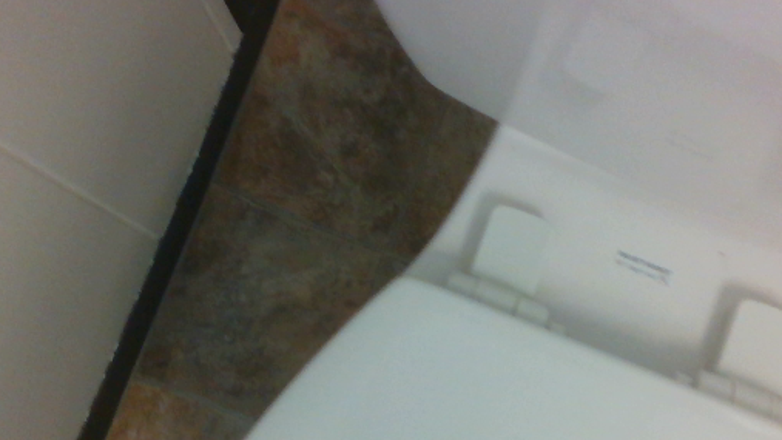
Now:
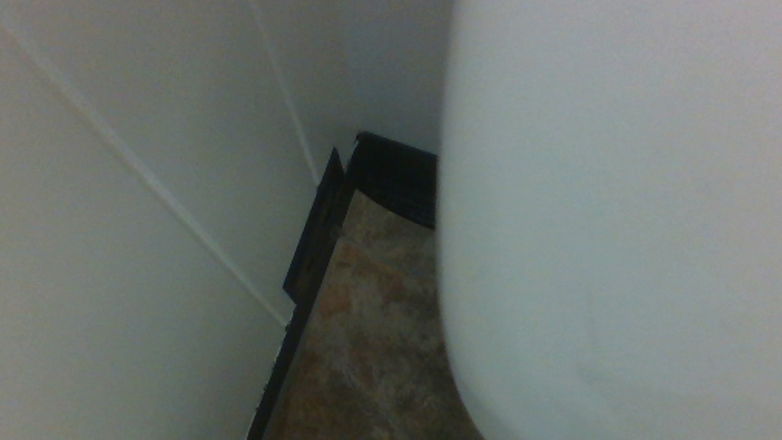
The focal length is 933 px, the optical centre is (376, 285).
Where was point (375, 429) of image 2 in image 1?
[321, 172]
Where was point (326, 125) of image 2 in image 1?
out of view
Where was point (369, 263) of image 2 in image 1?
[318, 18]
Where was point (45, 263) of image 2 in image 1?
out of view
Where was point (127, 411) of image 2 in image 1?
[65, 14]
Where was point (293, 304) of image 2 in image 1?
[240, 32]
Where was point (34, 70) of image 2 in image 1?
out of view
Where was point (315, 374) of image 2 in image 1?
[267, 120]
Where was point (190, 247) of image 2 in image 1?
out of view
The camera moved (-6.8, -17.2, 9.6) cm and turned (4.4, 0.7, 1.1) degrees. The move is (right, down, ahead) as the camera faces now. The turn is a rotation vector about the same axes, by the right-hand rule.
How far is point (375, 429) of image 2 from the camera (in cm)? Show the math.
Match in image 1: (321, 172)
Lens distortion: small
Without the rotation = (321, 172) rotated by (-4.4, -0.7, -1.1) degrees = (308, 245)
Shift in y = 245 - 429 = -184 px
Pixels from centre = 245 - 285 = -40 px
Depth = (focal length · move down - pixels from centre · move ahead) / shift = (933 · (-17.2) - (-40) · 9.6) / (-184) = (-16047.6 - (-384)) / (-184) = -15663.6 / (-184) = 85.1 cm
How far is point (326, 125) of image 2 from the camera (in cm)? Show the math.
Match in image 1: out of view, so can't triangulate
Depth ≈ 65.6 cm
